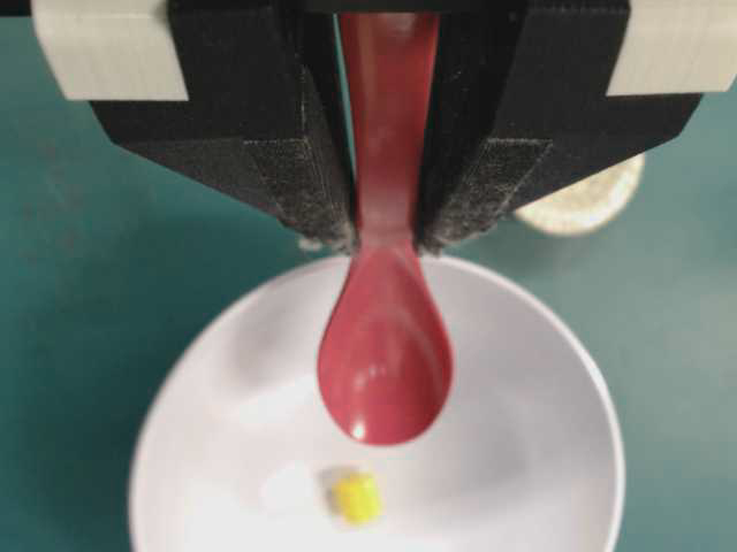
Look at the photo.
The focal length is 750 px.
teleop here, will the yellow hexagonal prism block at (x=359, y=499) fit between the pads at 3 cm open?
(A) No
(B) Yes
B
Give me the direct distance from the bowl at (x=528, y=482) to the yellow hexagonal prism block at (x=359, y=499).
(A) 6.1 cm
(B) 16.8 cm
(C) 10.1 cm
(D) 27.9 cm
A
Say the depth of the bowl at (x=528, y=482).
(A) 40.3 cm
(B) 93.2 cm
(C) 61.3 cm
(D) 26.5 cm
D
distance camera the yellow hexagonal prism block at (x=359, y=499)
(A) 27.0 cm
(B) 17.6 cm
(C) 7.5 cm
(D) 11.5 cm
A
